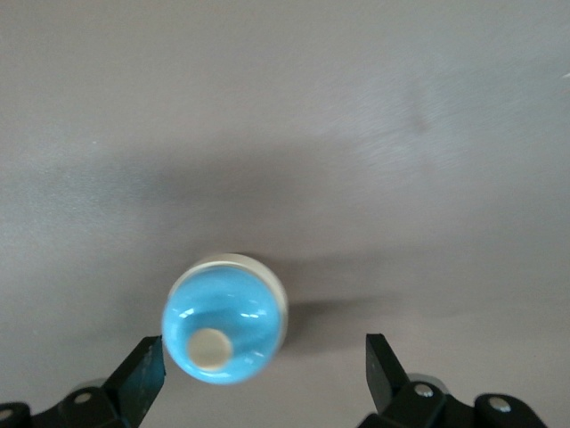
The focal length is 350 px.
Relative to the camera, the bell located at (224, 318) sits at a depth of 157 millimetres.
Relative to the camera, the spot at pixel (283, 276) sits at a depth of 189 millimetres.
Relative to the camera, the spot at pixel (354, 243) sits at a depth of 184 millimetres.
Relative to the camera, the spot at pixel (173, 160) sits at a depth of 181 millimetres.
Relative to the camera, the spot at pixel (466, 160) sits at a depth of 174 millimetres.
Relative to the camera, the spot at pixel (23, 251) sits at a depth of 193 millimetres.
The camera is separated from the spot at pixel (110, 324) by 198 millimetres.
The Euclidean distance from the spot at pixel (466, 160) to the bell located at (224, 318) measures 142 millimetres.
